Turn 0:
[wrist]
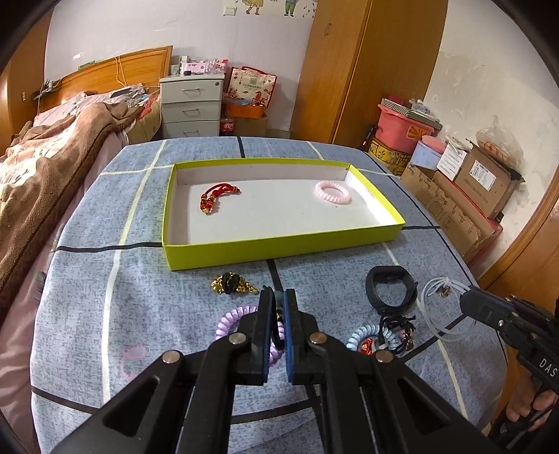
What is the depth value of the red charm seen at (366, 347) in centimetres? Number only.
15
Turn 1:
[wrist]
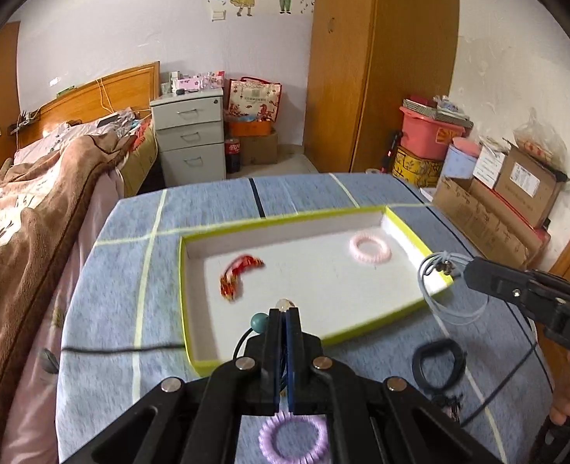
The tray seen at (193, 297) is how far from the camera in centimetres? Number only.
22
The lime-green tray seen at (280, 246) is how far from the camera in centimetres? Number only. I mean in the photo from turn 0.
19
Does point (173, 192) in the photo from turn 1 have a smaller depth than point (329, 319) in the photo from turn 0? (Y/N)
N
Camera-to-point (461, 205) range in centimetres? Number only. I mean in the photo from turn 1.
62
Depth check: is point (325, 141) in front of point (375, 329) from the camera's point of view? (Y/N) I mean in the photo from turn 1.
N
